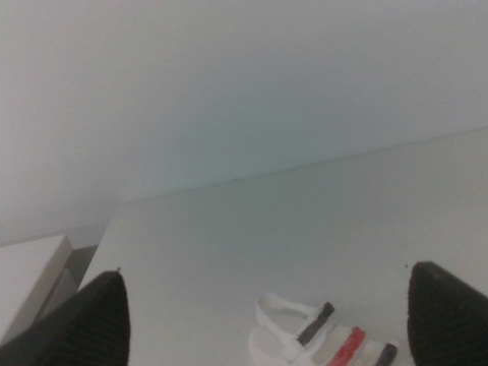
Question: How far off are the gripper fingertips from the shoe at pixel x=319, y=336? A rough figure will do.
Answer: 24 cm.

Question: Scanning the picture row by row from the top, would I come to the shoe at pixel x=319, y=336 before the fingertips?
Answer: No.

